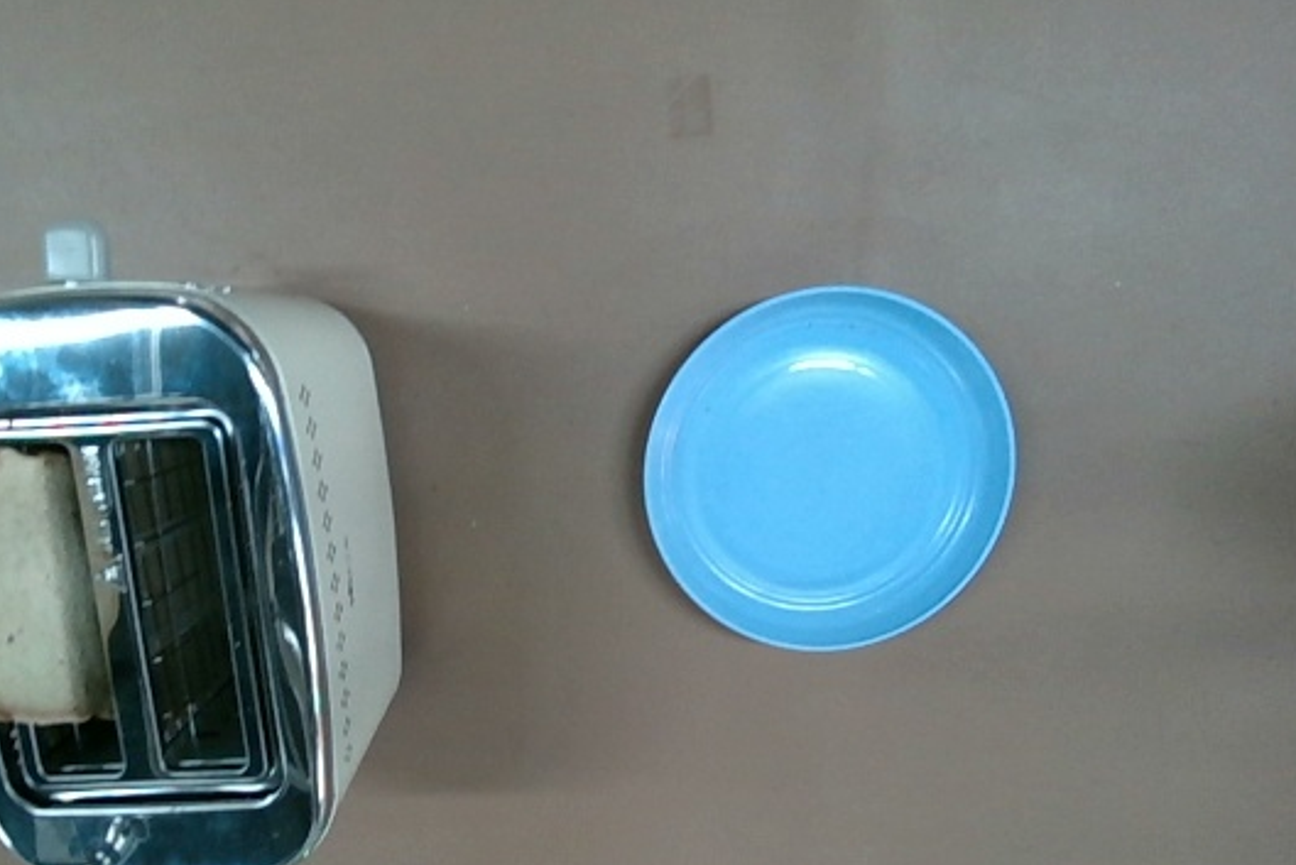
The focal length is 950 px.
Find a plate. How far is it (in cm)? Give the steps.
Pixel: (831, 442)
Edges: (645, 469), (1013, 469)
Span in the image = 1013 - 645 = 368 px
Actual span ≈ 19.7 cm
Depth = focal length · actual span / span in the image = 950 · 19.7 / 368 = 50.9 cm
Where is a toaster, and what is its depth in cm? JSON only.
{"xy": [209, 410], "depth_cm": 35.0}
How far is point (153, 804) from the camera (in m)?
0.392
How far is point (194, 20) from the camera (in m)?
0.487
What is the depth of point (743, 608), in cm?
53.7
